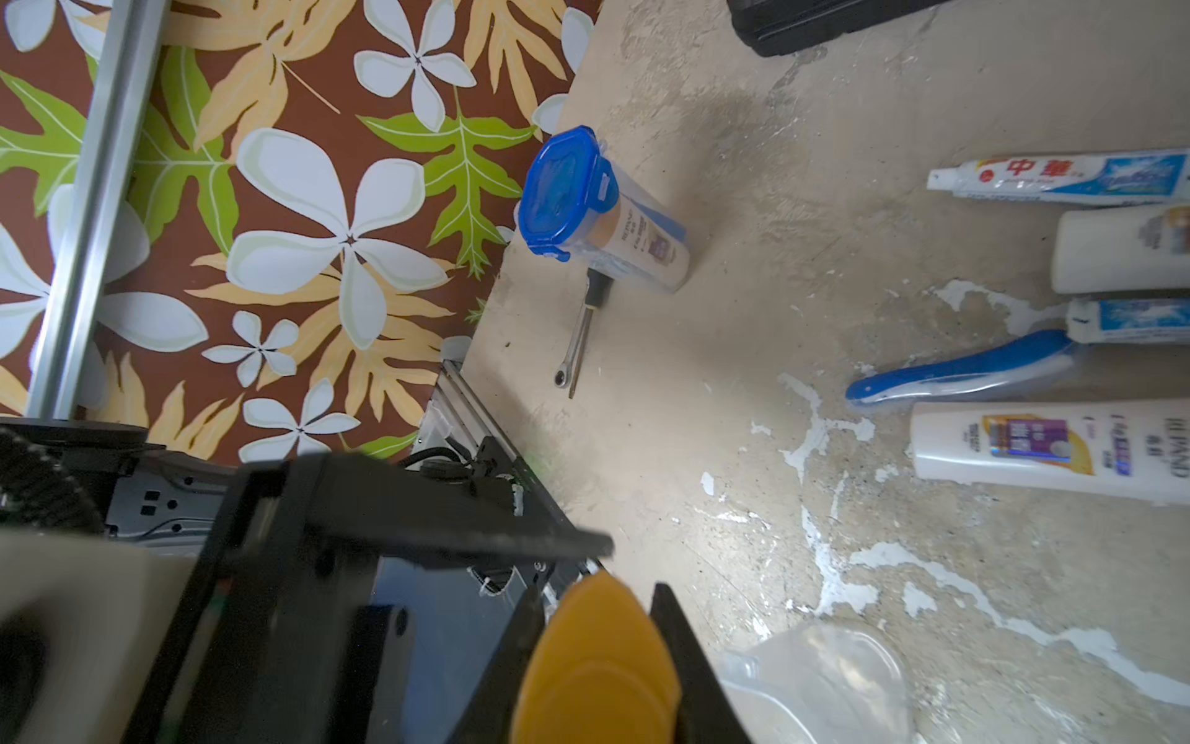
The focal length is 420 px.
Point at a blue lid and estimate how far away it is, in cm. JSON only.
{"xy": [568, 181], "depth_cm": 29.9}
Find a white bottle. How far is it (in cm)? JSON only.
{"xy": [1031, 445], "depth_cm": 20.0}
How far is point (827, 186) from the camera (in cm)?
31.5
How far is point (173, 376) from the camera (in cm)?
51.0
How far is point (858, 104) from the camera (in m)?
0.309
